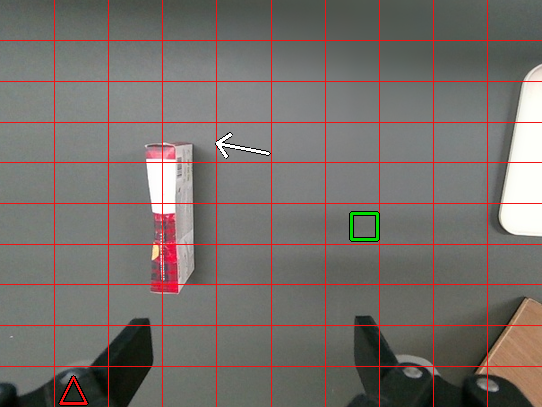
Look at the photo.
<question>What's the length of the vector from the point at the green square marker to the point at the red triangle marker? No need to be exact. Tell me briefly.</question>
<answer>My estimate is 49 cm.</answer>
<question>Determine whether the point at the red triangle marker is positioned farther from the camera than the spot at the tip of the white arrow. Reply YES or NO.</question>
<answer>NO</answer>
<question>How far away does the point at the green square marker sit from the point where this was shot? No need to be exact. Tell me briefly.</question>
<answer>Its depth is about 54 cm.</answer>
